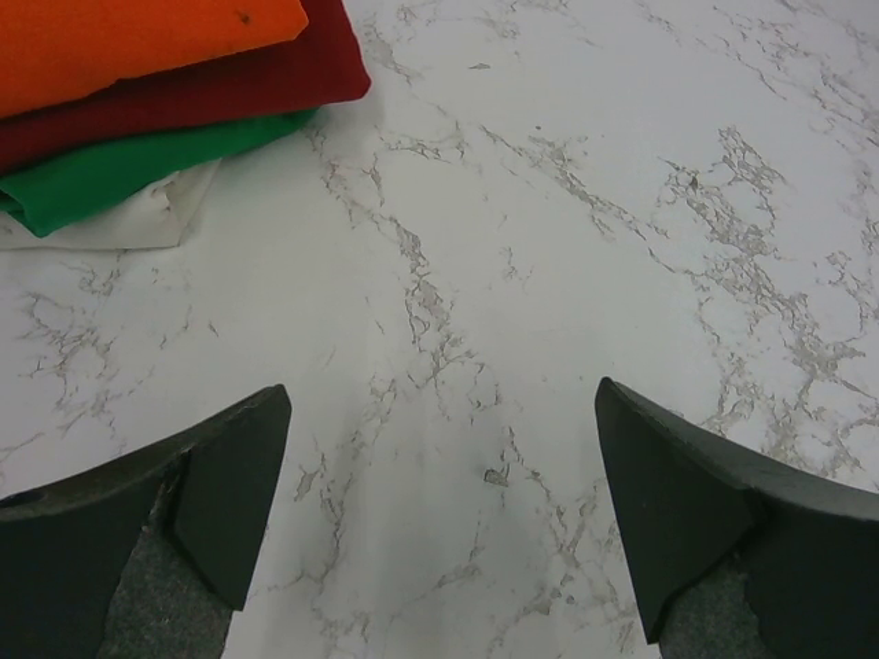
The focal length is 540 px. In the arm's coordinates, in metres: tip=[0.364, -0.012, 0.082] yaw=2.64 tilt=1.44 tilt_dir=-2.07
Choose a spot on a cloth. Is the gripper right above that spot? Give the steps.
Cloth: pixel (65, 51)
Going straight down, the gripper lands at: (441, 475)
Gap right in the image ≈ -0.132 m
Gap up in the image ≈ 0.117 m
Image right, in the arm's axes = (cos(yaw), sin(yaw)) = (cos(2.64), sin(2.64)) = (-0.877, 0.481)
Image up, in the arm's axes = (-sin(yaw), cos(yaw)) = (-0.481, -0.877)
Move = gap right * image right + gap up * image up = -0.132 * (-0.877, 0.481) + 0.117 * (-0.481, -0.877) = (0.059, -0.166) m
Goal = tip + move = (0.364, -0.012) + (0.059, -0.166) = (0.423, -0.178) m
Length of the move = sqrt(0.059^2 + (-0.166)^2) = 0.176 m
Lined up (within 0.02 m)? 0.176 >= 0.02, so no
